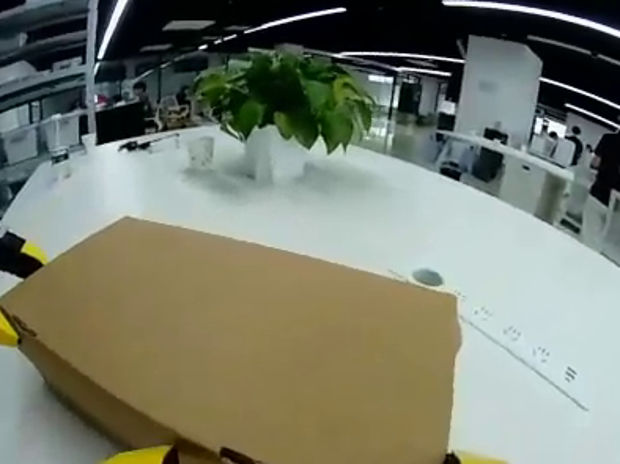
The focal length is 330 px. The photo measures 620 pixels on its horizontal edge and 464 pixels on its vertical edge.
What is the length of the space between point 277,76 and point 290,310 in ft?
1.817

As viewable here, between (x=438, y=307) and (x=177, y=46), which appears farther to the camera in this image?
(x=177, y=46)

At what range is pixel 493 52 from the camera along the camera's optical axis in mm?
4254

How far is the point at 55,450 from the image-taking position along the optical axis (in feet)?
0.482

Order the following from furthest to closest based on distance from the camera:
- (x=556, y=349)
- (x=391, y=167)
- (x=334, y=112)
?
1. (x=391, y=167)
2. (x=334, y=112)
3. (x=556, y=349)

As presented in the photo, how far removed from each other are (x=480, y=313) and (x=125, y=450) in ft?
1.235

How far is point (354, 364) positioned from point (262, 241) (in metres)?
0.339

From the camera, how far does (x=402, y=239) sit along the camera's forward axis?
504 mm

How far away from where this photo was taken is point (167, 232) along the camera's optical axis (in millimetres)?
244

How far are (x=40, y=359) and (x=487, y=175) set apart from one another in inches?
193.93

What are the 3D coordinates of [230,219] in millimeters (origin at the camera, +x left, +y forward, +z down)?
(126, 525, -22)

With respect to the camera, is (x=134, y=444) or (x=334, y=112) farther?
(x=334, y=112)

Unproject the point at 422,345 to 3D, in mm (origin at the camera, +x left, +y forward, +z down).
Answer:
(-55, 148, 53)

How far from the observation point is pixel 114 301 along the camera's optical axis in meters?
0.164

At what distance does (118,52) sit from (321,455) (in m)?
7.383

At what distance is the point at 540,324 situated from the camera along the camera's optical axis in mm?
330

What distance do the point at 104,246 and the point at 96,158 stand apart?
1.119 m

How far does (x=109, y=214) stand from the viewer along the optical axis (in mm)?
536

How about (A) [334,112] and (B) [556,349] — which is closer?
(B) [556,349]

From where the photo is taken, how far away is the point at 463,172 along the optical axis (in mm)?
4274

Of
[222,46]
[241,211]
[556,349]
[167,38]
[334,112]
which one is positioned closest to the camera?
[556,349]

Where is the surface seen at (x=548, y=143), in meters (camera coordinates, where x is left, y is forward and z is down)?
(-3.671, 4.149, -1.594)

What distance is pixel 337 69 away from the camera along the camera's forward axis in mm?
627
